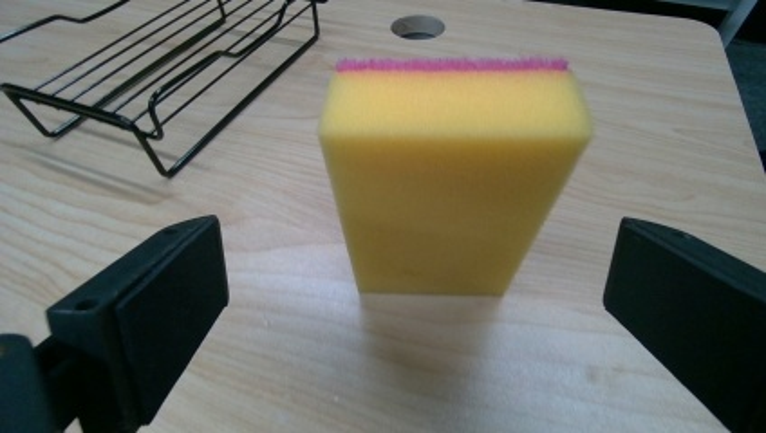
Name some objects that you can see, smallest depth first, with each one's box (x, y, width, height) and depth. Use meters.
- yellow sponge: [320, 60, 271, 234]; 0.110 m
- black wire rack: [0, 0, 323, 179]; 0.325 m

